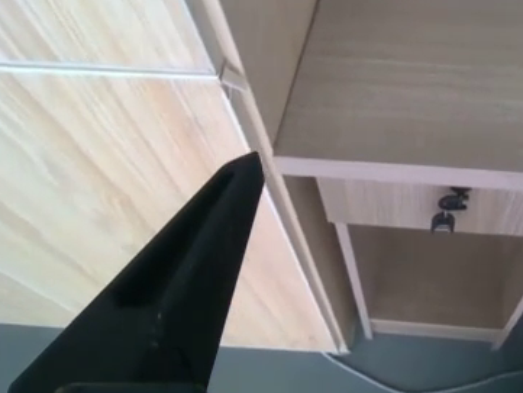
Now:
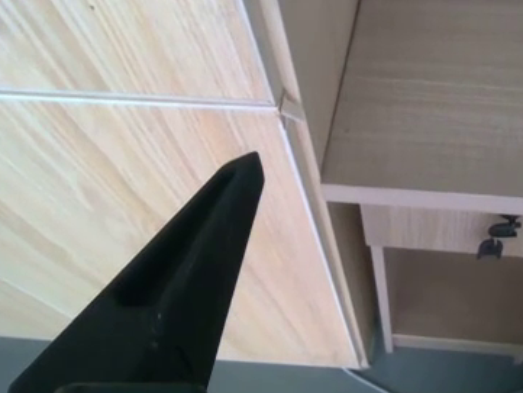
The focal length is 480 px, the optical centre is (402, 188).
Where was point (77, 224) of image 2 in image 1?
[45, 199]
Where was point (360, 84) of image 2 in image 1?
[317, 64]
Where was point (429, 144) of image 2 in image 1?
[381, 119]
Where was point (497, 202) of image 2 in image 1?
[445, 174]
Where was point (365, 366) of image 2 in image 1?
[344, 351]
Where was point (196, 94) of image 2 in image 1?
[140, 63]
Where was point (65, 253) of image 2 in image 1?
[37, 230]
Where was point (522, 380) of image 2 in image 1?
[500, 365]
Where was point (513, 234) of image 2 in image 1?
[462, 206]
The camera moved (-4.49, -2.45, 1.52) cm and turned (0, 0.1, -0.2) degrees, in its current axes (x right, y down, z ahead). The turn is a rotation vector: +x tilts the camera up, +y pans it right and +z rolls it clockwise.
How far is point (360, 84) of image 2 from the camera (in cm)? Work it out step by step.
In image 1: (317, 64)
Lens distortion: small
Corrected for the turn = (317, 64) rotated by (0, -0.1, 0.2) degrees = (317, 64)
Shift in x = 317 - 360 = -43 px
Pixels from centre = 317 - 402 = -85 px
Depth = (focal length * move right - pixels from centre * move ahead) / shift = (480 * (-4.49) - (-85) * 1.52) / (-43) = (-2155.2 - (-129.2)) / (-43) = -2026 / (-43) = 47.1 cm
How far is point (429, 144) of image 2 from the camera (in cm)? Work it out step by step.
In image 1: (381, 119)
Lens distortion: small
Corrected for the turn = (381, 119) rotated by (0, -0.1, 0.2) degrees = (380, 119)
Shift in x = 380 - 429 = -49 px
Pixels from centre = 380 - 402 = -22 px
Depth = (focal length * move right - pixels from centre * move ahead) / shift = (480 * (-4.49) - (-22) * 1.52) / (-49) = (-2155.2 - (-33.44)) / (-49) = -2121.76 / (-49) = 43.3 cm
